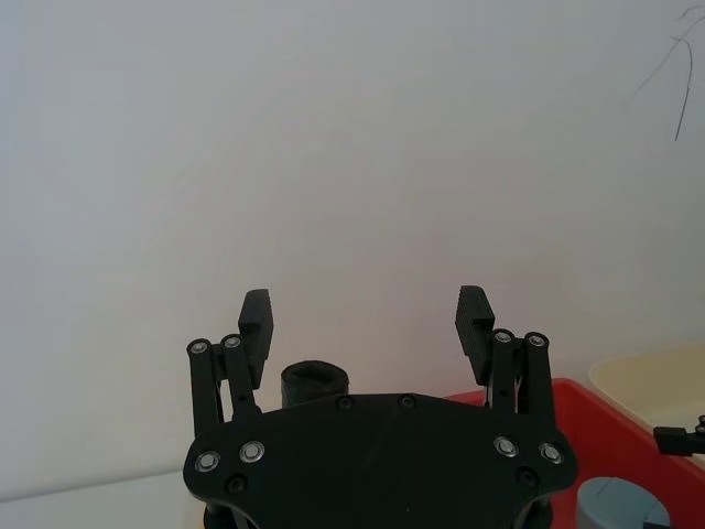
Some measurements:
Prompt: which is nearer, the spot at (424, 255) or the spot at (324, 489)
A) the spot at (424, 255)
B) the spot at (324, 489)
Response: B

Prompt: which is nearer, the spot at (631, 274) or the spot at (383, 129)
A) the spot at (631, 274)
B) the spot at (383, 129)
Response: B

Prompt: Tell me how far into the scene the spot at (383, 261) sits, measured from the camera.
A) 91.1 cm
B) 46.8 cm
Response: B

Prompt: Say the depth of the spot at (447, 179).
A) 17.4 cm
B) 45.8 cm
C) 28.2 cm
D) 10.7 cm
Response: B

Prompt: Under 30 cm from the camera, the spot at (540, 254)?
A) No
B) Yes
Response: A

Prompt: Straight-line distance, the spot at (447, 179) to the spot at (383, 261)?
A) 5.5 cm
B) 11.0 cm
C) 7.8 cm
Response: B

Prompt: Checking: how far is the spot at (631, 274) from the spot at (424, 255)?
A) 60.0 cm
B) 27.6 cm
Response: B

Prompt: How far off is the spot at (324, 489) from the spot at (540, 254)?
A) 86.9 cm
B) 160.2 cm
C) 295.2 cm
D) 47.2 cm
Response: D

